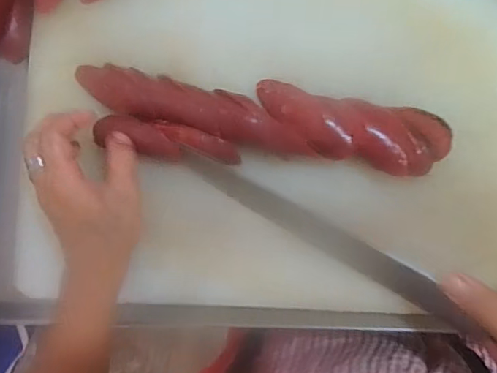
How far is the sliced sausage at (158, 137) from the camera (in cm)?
38.5
